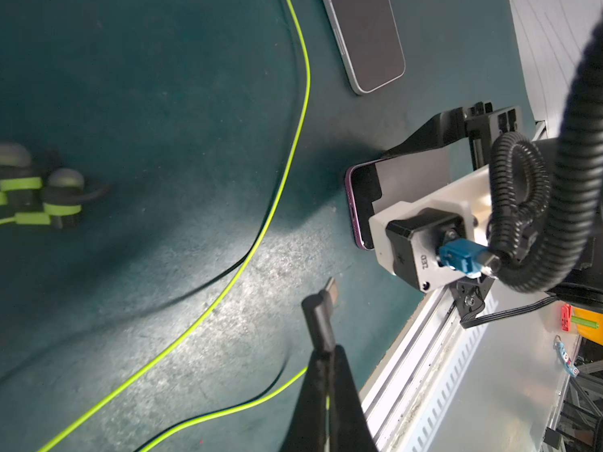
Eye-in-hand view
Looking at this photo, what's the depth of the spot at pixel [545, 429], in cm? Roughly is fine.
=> 53
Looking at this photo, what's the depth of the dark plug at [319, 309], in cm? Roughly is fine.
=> 9
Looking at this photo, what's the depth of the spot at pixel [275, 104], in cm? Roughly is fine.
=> 19
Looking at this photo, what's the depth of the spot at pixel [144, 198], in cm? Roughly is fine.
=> 15
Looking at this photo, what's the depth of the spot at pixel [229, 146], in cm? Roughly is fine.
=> 18
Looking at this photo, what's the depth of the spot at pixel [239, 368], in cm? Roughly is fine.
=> 19
